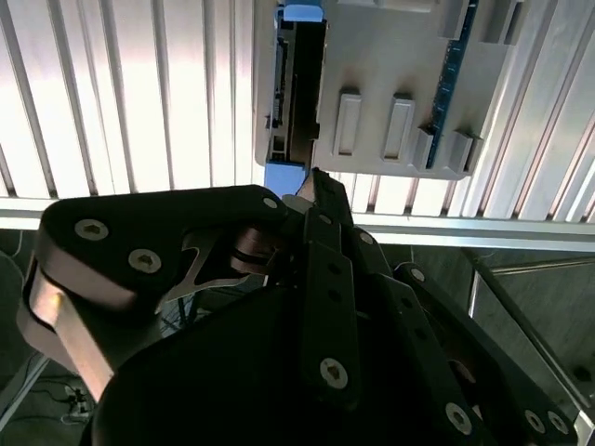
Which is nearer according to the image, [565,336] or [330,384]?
[330,384]

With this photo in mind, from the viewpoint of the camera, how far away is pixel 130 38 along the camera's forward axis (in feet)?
0.978

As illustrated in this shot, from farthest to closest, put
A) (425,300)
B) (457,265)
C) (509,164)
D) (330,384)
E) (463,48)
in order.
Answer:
(457,265) → (509,164) → (463,48) → (425,300) → (330,384)

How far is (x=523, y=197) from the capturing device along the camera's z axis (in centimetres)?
38.3

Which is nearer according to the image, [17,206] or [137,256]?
[137,256]

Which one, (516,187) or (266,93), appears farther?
(516,187)

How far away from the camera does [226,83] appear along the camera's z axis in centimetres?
31.7

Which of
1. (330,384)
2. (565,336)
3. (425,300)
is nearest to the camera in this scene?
(330,384)

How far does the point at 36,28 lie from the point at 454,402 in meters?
0.377

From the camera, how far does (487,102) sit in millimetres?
326

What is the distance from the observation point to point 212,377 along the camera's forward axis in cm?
6.2

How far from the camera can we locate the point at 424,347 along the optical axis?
0.263ft

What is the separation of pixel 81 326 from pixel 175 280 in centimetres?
1.9

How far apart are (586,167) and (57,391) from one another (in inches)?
84.17

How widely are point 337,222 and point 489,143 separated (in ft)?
0.970

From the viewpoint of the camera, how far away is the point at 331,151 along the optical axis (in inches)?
13.48

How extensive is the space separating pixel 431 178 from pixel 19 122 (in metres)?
0.385

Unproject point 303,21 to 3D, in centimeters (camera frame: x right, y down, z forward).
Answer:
(0.3, -8.4, 15.4)

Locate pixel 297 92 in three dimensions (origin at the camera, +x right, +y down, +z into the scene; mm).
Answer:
(1, -61, 175)

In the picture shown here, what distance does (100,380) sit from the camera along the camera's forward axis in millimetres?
67

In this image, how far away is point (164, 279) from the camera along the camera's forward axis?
0.072m

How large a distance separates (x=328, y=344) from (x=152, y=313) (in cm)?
3.6

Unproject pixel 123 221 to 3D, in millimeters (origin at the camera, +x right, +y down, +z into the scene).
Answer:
(-38, 0, 81)
